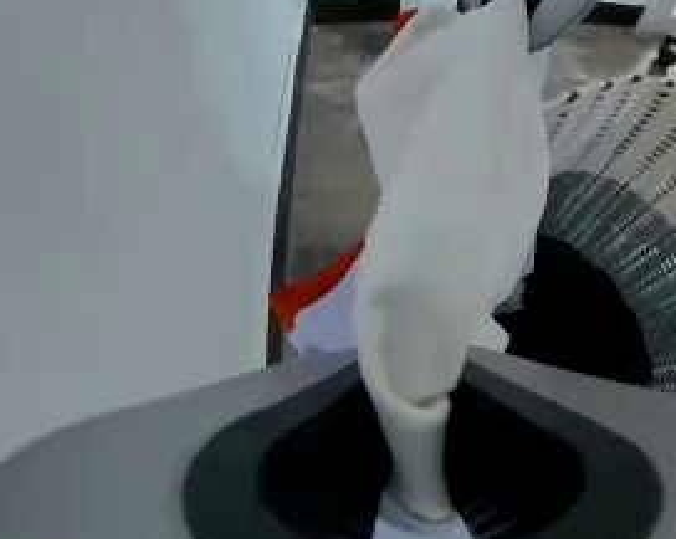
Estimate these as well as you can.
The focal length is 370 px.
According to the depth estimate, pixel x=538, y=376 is 4 in from the camera.
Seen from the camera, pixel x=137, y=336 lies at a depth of 10 in.
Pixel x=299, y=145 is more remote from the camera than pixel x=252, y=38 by 11 in.
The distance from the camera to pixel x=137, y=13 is 9 in.
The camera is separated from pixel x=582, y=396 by 3 in.
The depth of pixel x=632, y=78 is 9 in.
